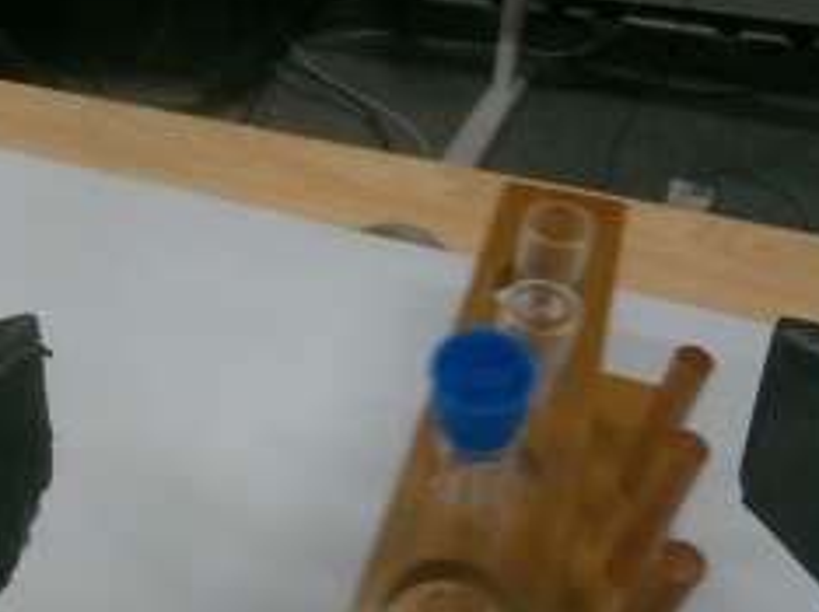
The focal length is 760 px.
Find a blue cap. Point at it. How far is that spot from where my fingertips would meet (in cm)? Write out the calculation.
Where the fingertips would meet: at (377, 351), depth ≈ 11.2 cm
Blue cap: at (481, 361), depth ≈ 12.0 cm
Forward = object depth - fingertip depth = 12.0 - 11.2 = 0.8 cm
Right of the fingertips ≈ 1.7 cm
Down from the fingertips ≈ 0.2 cm
Distance = √(forward² + right² + down²) = √(0.8² + 1.7² + 0.2²) = 1.9 cm
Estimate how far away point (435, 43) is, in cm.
189.1
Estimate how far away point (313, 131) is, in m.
1.619
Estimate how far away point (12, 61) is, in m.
1.509
